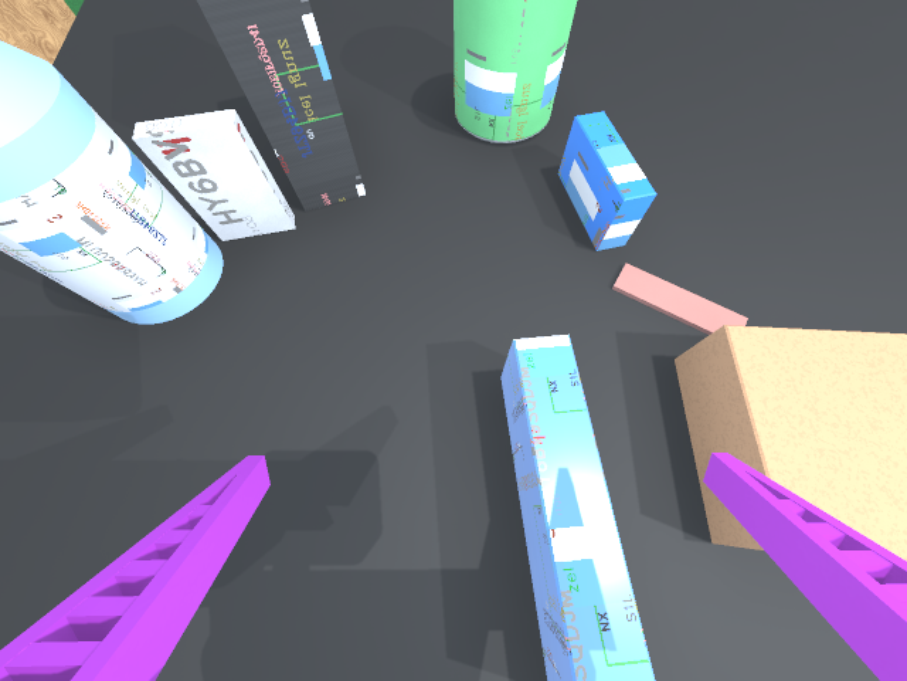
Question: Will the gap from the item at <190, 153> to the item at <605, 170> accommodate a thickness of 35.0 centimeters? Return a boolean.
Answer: false

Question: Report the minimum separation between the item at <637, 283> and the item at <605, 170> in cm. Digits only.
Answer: 1.4

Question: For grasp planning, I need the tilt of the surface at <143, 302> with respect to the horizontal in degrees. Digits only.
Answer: 90

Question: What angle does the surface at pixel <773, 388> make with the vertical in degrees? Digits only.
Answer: 90

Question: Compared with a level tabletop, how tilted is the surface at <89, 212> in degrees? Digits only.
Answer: 90

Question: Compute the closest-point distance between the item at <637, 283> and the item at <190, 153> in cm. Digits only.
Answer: 20.5

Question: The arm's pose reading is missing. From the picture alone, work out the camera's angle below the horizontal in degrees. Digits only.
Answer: 65

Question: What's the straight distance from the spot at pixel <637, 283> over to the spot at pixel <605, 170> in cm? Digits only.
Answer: 6.6

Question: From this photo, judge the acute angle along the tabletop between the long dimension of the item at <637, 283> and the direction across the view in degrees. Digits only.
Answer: 32

